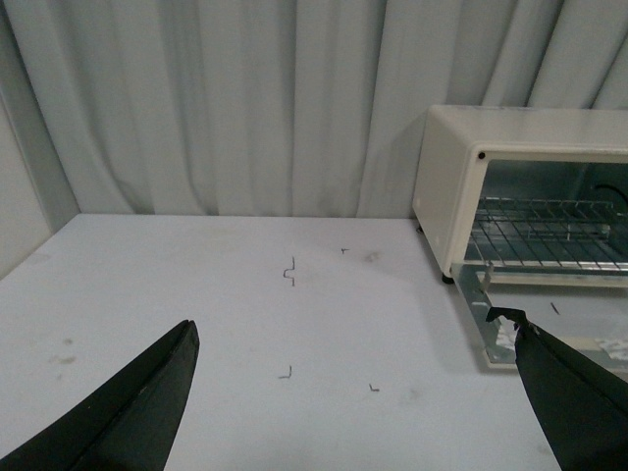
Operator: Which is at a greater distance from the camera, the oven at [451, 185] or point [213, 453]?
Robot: The oven at [451, 185].
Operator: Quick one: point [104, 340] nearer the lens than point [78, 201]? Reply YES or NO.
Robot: YES.
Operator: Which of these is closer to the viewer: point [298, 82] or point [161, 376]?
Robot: Point [161, 376].
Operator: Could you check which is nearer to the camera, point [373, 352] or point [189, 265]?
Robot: Point [373, 352].
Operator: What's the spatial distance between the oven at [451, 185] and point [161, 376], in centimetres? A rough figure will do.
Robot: About 46 centimetres.
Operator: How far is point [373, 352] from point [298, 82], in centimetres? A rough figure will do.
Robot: About 38 centimetres.
